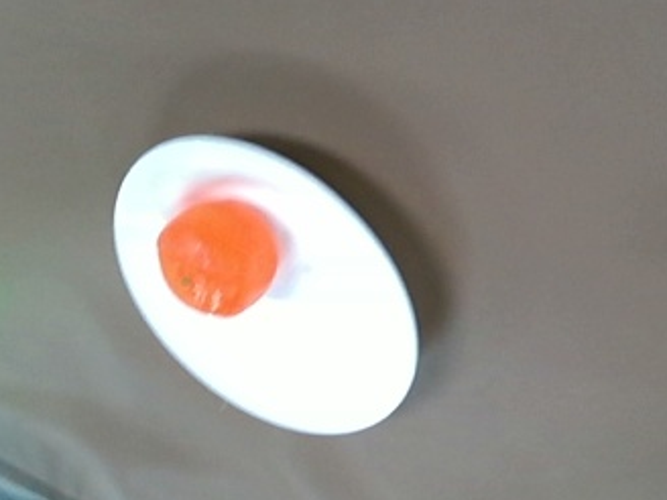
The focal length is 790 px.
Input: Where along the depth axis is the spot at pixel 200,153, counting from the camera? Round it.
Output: 48 cm.
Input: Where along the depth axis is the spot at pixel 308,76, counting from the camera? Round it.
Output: 44 cm.
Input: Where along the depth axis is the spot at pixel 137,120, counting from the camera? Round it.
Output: 53 cm.
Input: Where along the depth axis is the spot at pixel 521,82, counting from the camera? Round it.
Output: 38 cm.
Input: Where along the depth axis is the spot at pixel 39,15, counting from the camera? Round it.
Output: 52 cm.
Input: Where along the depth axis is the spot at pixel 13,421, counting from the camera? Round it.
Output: 88 cm.
